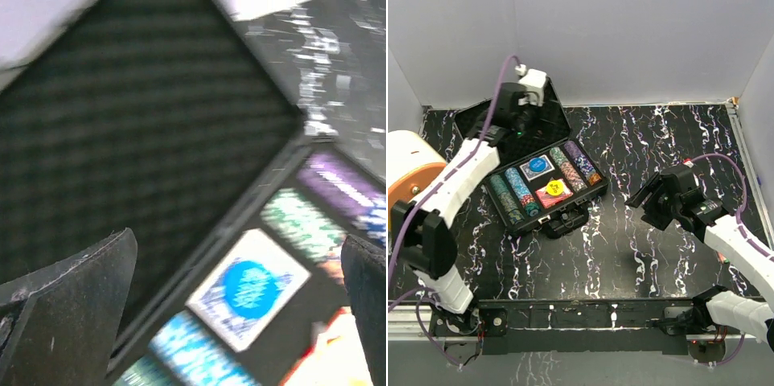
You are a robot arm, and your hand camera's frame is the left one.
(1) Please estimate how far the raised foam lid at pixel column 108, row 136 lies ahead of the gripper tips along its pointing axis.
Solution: 5.6 in
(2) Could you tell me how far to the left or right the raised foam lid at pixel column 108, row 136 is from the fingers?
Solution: left by 4.3 in
